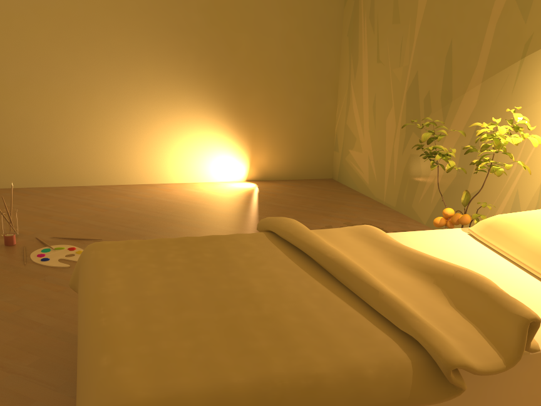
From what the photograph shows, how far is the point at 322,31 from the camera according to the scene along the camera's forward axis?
5.08 meters

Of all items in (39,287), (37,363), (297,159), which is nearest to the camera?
(37,363)

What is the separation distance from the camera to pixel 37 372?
1979 millimetres

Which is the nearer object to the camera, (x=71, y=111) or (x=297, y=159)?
(x=71, y=111)

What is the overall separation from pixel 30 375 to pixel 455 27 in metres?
3.15

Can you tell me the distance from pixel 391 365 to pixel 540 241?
108 centimetres

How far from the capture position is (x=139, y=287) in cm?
169

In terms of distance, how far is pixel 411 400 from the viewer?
1.28 meters

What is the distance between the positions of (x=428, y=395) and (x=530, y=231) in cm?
114

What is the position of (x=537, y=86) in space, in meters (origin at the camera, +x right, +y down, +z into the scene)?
(1.43, -0.62, 2.97)

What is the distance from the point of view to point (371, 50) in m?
4.64

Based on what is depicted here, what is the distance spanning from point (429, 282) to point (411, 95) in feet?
8.51

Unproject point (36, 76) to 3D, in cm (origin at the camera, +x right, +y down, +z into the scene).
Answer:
(-186, -101, 442)

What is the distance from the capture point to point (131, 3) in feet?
14.8

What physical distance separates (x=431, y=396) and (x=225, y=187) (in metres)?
3.74

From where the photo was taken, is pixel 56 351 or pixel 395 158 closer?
pixel 56 351

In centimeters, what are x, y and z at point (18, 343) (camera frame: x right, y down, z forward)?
(-98, 55, 217)

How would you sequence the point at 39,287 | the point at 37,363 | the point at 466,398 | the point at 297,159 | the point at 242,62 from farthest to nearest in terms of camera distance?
the point at 297,159 > the point at 242,62 > the point at 39,287 > the point at 37,363 > the point at 466,398

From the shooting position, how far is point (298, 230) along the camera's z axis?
210 centimetres

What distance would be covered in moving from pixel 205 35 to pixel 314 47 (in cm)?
102

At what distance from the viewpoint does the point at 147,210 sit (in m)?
4.10

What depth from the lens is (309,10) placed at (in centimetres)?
499
